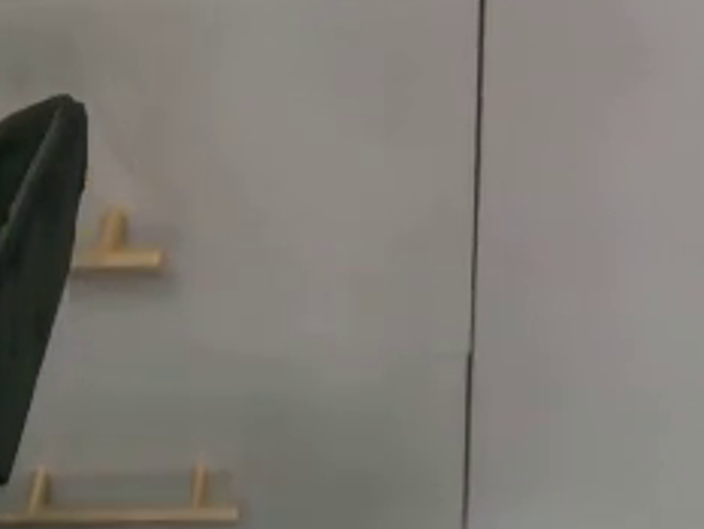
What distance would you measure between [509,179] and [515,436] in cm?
24.0

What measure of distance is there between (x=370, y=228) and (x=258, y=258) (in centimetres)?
5.8

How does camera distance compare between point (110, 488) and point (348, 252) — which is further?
point (110, 488)

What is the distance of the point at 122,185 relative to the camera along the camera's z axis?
440 mm

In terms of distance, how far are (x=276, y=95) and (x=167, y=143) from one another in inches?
2.16

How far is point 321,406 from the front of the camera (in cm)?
59.3

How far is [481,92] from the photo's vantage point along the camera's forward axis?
401mm

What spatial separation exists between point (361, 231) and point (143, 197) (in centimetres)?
10.2

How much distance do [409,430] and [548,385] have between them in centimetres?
9.4

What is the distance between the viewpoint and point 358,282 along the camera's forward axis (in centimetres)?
50.1

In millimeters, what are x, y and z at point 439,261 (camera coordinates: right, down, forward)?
(43, -2, 489)

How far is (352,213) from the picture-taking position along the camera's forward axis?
45.9 cm

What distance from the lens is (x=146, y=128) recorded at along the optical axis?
413mm

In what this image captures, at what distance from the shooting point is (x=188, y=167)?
1.419ft

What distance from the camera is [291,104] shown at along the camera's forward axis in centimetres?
40.4

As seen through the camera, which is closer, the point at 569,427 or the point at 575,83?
the point at 575,83

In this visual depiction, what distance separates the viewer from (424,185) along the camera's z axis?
44.5 cm

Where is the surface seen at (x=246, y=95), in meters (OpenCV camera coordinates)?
(-0.044, -0.070, 0.400)

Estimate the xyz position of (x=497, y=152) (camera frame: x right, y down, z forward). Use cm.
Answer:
(6.3, -5.0, 42.8)

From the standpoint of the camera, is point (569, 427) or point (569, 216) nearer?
point (569, 216)

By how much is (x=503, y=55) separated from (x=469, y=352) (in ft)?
0.709
